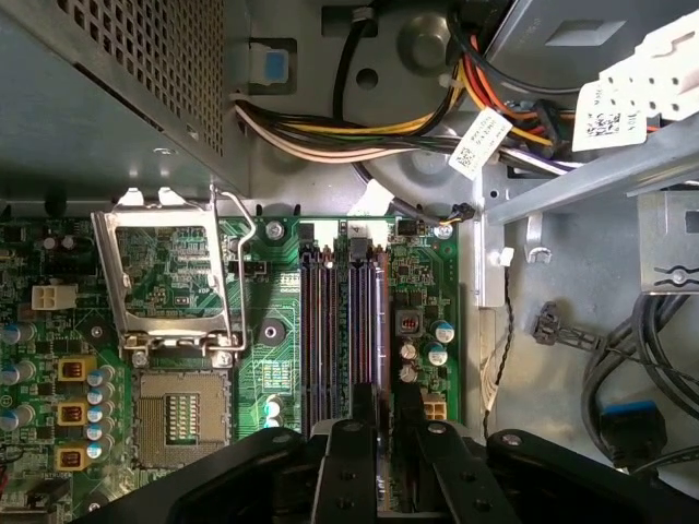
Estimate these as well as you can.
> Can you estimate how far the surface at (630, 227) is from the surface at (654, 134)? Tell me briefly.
That's roughly 143 millimeters.
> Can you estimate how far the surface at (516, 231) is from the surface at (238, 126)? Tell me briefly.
That's roughly 131 millimeters.
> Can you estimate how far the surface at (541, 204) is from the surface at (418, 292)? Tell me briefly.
That's roughly 64 millimeters.
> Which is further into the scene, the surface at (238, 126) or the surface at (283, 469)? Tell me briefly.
It would be the surface at (238, 126).
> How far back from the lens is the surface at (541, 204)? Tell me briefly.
The depth is 136 millimeters.
